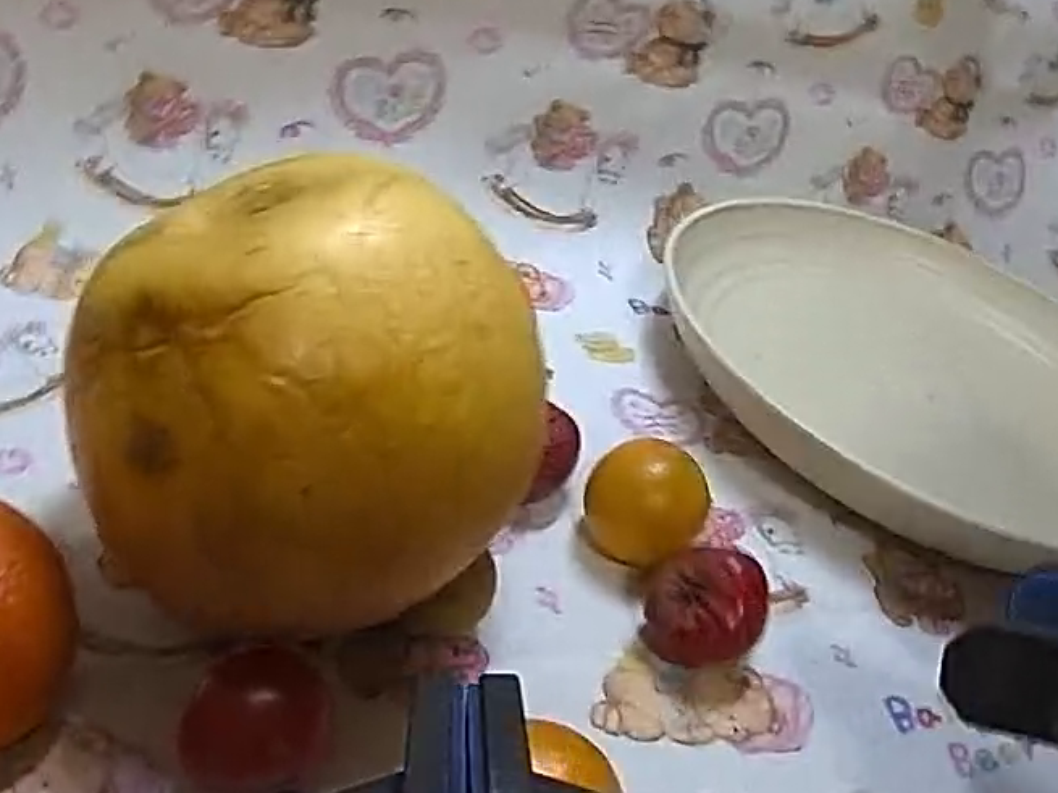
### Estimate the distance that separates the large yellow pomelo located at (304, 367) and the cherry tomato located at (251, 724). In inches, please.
2.3 in

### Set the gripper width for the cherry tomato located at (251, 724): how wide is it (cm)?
2.5 cm

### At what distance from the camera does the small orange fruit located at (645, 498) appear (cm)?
21.2 cm

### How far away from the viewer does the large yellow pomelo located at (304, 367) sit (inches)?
5.5 in

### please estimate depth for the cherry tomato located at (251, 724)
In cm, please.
15.4 cm

